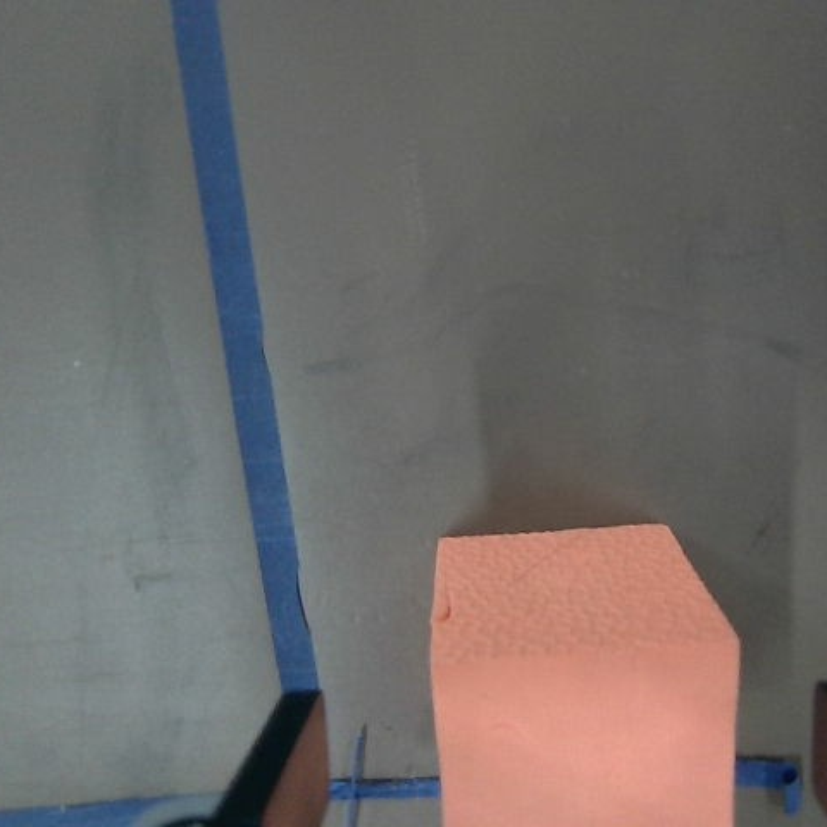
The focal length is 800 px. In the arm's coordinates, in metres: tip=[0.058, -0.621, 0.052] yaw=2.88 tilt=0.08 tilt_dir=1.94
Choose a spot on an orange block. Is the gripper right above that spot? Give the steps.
Orange block: pixel (578, 681)
Going straight down, the gripper lands at: (564, 704)
Offset right in the picture ≈ 0.002 m
Offset up in the picture ≈ 0.010 m
Picture right, in the arm's axes = (cos(yaw), sin(yaw)) = (cos(2.88), sin(2.88)) = (-0.966, 0.259)
Picture up, in the arm's axes = (-sin(yaw), cos(yaw)) = (-0.259, -0.966)
Move = offset right × picture right + offset up × picture up = 0.002 × (-0.966, 0.259) + 0.010 × (-0.259, -0.966) = (-0.005, -0.009) m
Target = tip + move = (0.058, -0.621) + (-0.005, -0.009) = (0.053, -0.630) m
Length of the move = √((-0.005)² + (-0.009)²) = 0.010 m
Lined up (within 0.02 m)? 0.010 < 0.02, so yes
